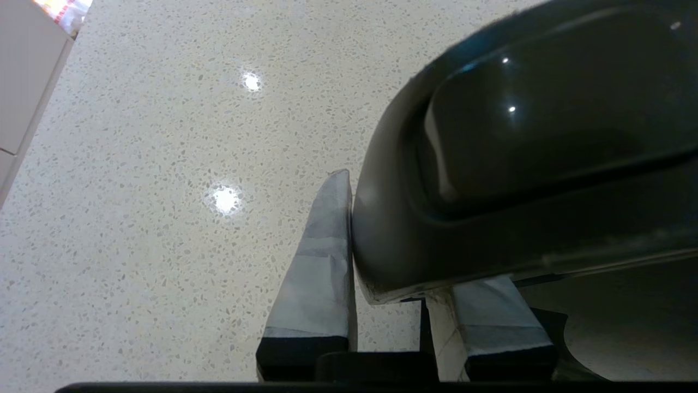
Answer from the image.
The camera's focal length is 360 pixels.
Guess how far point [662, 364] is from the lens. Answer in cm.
23.9 cm
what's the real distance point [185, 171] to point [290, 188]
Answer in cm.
9.8 cm
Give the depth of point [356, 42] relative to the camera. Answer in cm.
36.0 cm
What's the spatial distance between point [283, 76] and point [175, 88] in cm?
10.7 cm
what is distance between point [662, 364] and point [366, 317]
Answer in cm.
20.6 cm
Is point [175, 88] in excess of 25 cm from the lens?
yes
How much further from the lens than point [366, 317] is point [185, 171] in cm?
5.1 cm
